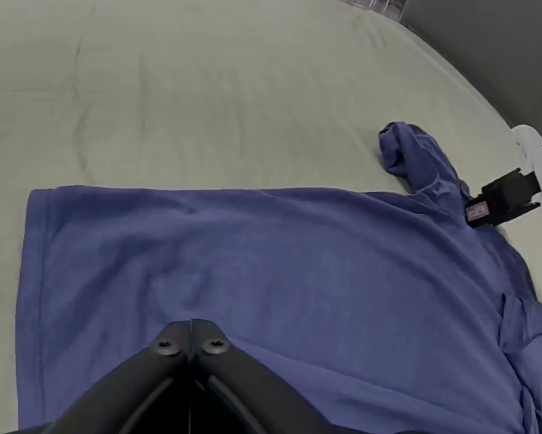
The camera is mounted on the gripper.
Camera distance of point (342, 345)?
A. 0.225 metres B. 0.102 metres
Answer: A
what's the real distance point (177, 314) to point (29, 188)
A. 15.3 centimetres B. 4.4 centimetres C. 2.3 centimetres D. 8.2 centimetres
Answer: A
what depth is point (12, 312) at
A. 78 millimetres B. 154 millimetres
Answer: B
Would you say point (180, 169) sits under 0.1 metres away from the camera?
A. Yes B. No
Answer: B
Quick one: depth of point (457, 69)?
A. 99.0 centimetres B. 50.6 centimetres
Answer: A
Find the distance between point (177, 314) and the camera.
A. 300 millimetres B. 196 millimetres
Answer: B
